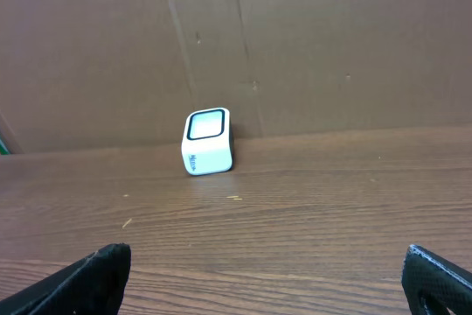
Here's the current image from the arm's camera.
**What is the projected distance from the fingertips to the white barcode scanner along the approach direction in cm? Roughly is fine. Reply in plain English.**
Looks like 41 centimeters.

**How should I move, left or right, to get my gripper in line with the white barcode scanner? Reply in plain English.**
Hmm, left.

